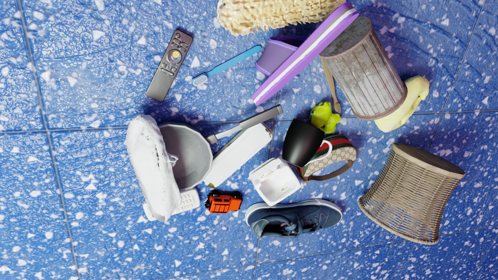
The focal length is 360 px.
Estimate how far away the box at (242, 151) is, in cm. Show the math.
Edges: (204, 182), (266, 126)
Real span parallel to the image plane: about 20.2 cm
Apparent span = sqrt((266 - 204)^2 + (182 - 126)^2) = 84 px
Distance = focal length * real span / apparent span = 360 * 20.2 / 84 = 86.6 cm
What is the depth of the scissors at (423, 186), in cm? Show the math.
Edges: (398, 186), (447, 186)
Real span parallel to the image plane: about 15.2 cm
Apparent span = 447 - 398 = 49 px
Distance = focal length * real span / apparent span = 360 * 15.2 / 49 = 111.7 cm
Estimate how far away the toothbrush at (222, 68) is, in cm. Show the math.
Edges: (192, 83), (261, 48)
Real span parallel to the image plane: about 16.6 cm
Apparent span = sqrt((261 - 192)^2 + (83 - 48)^2) = 77 px
Distance = focal length * real span / apparent span = 360 * 16.6 / 77 = 77.6 cm
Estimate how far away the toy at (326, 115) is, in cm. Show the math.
Edges: (314, 107), (338, 122)
Real span parallel to the image plane: about 7.2 cm
Apparent span = sqrt((338 - 314)^2 + (122 - 107)^2) = 28 px
Distance = focal length * real span / apparent span = 360 * 7.2 / 28 = 92.6 cm
